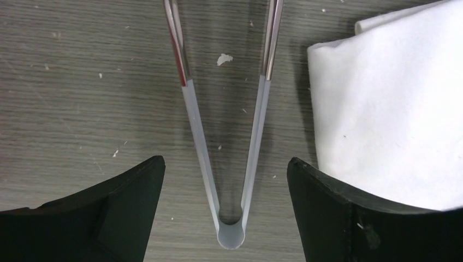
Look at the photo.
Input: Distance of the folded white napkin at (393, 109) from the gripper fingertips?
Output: 110 millimetres
